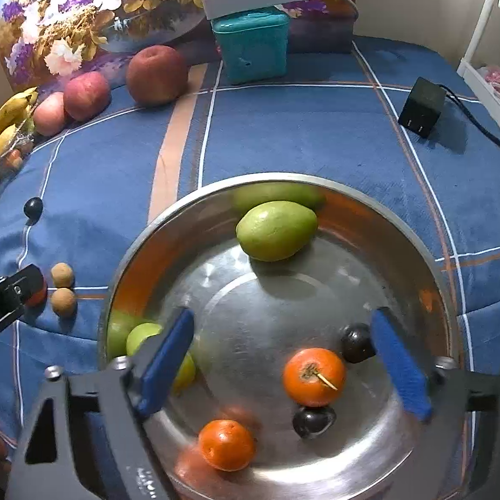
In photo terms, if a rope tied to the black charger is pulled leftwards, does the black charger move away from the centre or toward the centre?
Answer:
toward the centre
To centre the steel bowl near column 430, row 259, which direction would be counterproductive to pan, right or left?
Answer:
left
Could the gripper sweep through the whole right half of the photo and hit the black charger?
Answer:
yes
